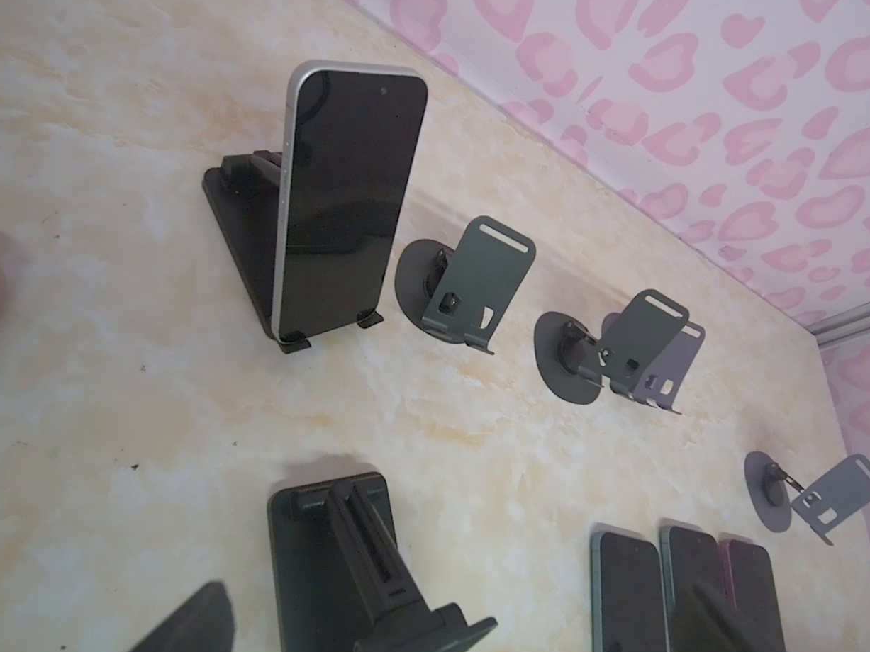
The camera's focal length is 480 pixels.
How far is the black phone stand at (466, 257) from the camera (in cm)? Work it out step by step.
Physical size ~ 8.6 cm
Opposite edges: (432, 335), (486, 215)
Size in the image = sqrt((486 - 432)**2 + (335 - 215)**2) = 132 px
Distance from the camera = focal length * physical size / size in the image = 480 * 8.6 / 132 = 31.3 cm
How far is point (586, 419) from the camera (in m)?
0.424
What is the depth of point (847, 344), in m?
0.785
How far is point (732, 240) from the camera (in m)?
0.678
